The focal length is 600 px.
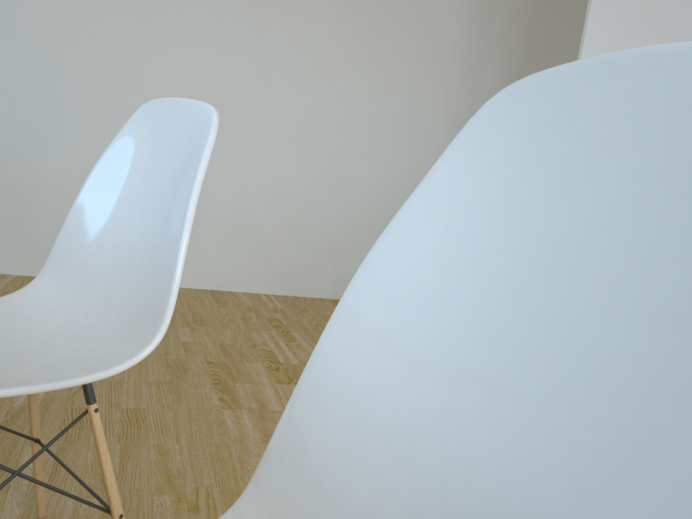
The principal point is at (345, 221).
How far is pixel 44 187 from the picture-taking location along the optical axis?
3.19m

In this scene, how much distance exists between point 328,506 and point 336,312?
0.14 m

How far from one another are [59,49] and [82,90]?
0.76ft

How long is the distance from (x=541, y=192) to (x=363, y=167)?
11.3 feet

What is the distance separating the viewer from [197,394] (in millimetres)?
2011

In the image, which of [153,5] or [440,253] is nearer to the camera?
[440,253]

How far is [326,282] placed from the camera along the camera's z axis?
3.80 meters

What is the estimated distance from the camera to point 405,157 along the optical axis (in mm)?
3868

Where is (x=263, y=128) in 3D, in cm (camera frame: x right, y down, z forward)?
(-49, -55, 354)

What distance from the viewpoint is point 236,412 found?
1915 mm

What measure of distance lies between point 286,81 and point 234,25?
0.43m

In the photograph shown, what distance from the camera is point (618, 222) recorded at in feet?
0.97

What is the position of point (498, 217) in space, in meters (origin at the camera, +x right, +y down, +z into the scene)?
(0.10, 0.00, 0.38)

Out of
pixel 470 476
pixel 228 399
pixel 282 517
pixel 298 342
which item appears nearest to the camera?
pixel 470 476

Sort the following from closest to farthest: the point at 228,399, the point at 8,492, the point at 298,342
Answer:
the point at 8,492 < the point at 228,399 < the point at 298,342

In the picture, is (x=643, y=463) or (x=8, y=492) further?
(x=8, y=492)

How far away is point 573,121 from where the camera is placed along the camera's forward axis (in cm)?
35

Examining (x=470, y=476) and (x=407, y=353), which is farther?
(x=407, y=353)

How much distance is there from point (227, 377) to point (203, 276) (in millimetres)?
1412

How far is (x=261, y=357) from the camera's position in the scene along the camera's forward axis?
98.0 inches

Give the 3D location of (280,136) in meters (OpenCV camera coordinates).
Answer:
(-0.39, -0.51, 3.58)

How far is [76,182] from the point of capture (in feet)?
10.6

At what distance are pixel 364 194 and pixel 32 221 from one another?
1904 millimetres
